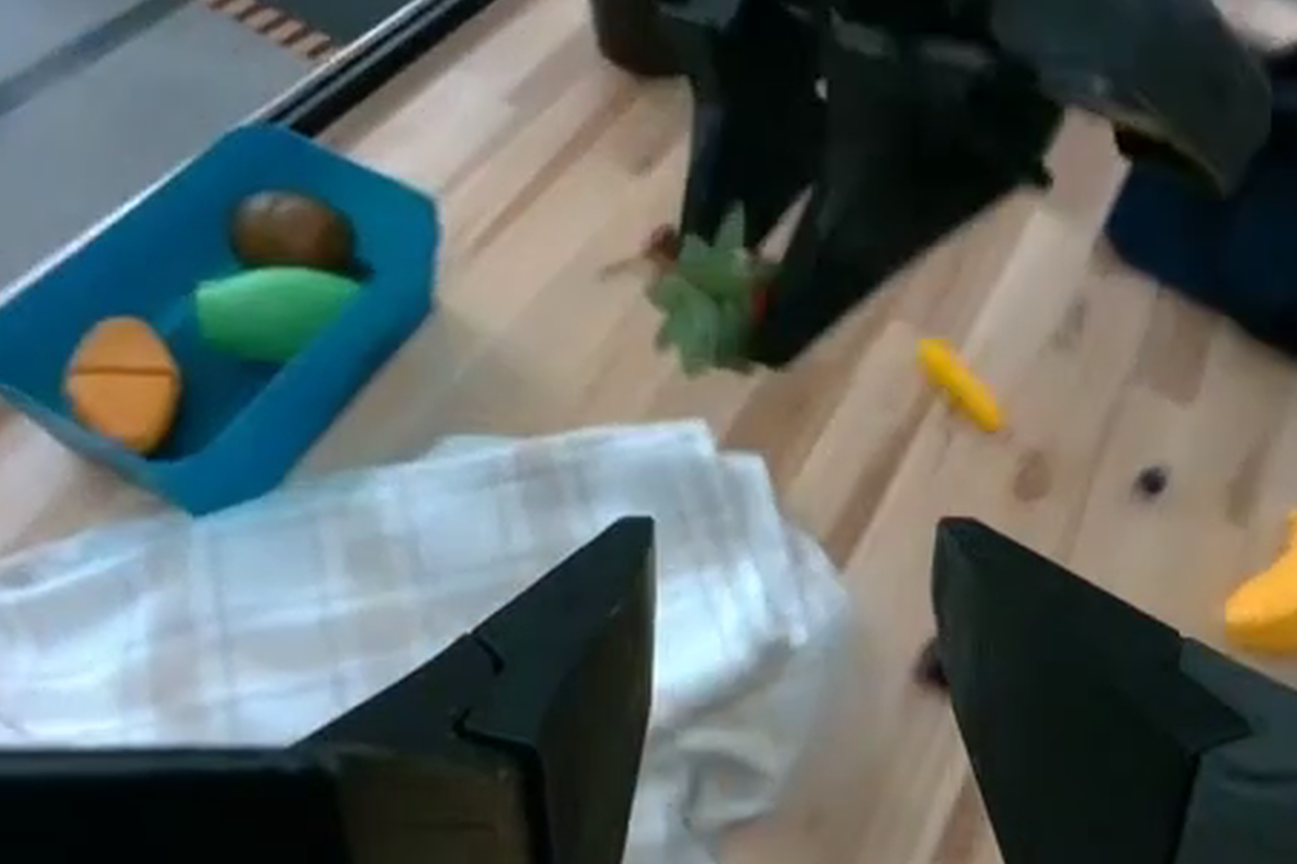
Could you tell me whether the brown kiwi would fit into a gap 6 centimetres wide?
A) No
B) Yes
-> B) Yes
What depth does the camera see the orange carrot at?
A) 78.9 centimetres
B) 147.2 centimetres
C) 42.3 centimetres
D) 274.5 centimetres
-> C) 42.3 centimetres
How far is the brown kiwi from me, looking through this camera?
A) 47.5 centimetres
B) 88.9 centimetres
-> A) 47.5 centimetres
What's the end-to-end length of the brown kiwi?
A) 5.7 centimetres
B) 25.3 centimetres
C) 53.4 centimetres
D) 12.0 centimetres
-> A) 5.7 centimetres
